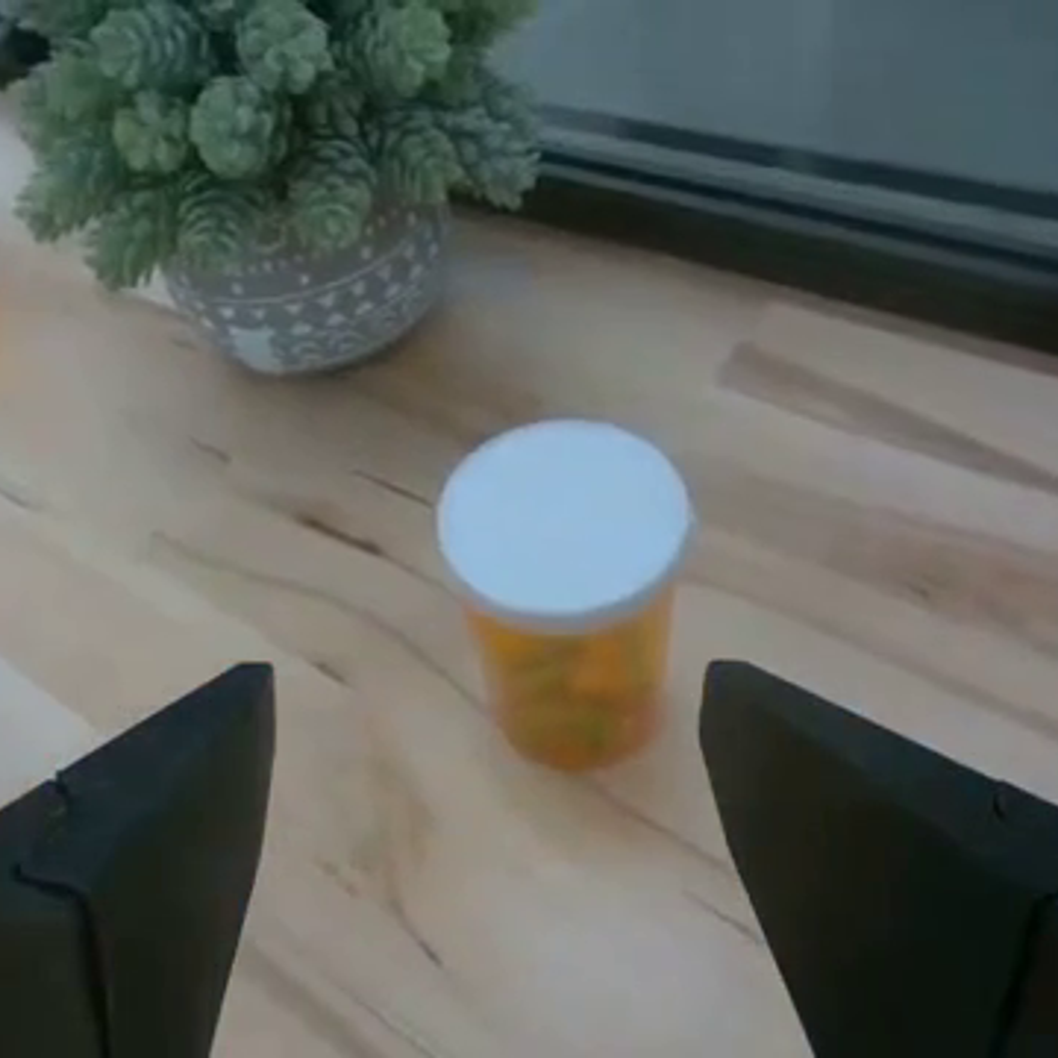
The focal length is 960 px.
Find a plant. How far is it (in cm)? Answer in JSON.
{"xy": [286, 148], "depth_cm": 22.6}
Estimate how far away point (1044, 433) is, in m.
0.240
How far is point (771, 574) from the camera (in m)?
0.230
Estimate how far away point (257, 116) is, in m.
0.209
